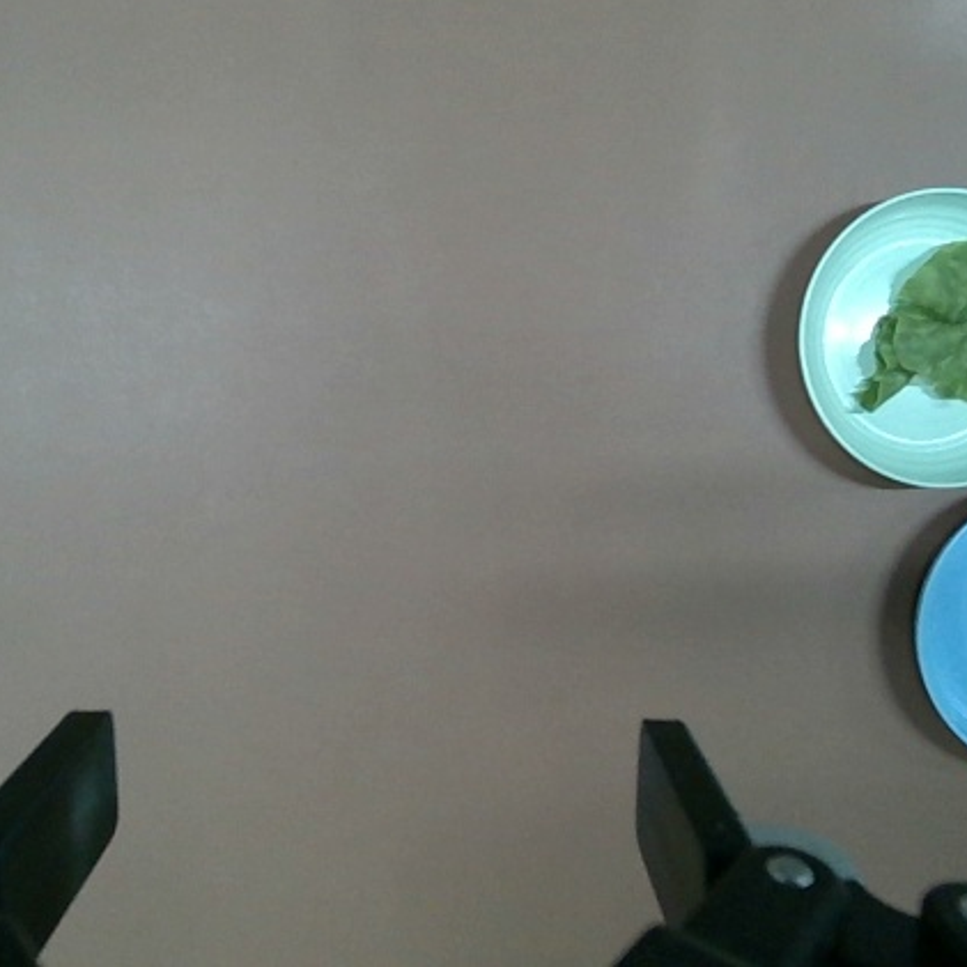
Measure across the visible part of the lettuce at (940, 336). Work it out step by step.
Actual span: about 9.9 cm
Edge pixels: (935, 250), (944, 397)
Apparent span = sqrt((944 - 935)^2 + (397 - 250)^2) = 147 px
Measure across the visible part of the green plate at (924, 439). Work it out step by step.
Actual span: about 19.8 cm
Edge pixels: (945, 189), (945, 485)
Apparent span = 485 - 189 = 296 px
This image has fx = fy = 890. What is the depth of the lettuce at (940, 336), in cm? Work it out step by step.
Distance = focal length * actual span / apparent span = 890 * 9.9 / 147 = 59.9 cm
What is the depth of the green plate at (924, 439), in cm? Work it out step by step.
Distance = focal length * actual span / apparent span = 890 * 19.8 / 296 = 59.5 cm
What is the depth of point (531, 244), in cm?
59.6
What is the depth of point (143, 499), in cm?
58.9
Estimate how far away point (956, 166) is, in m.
0.61
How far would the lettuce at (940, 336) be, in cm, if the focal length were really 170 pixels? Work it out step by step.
Distance = focal length * actual span / apparent span = 170 * 9.9 / 147 = 11.4 cm
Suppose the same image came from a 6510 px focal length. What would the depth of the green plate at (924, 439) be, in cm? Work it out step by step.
Distance = focal length * actual span / apparent span = 6510 * 19.8 / 296 = 435.5 cm
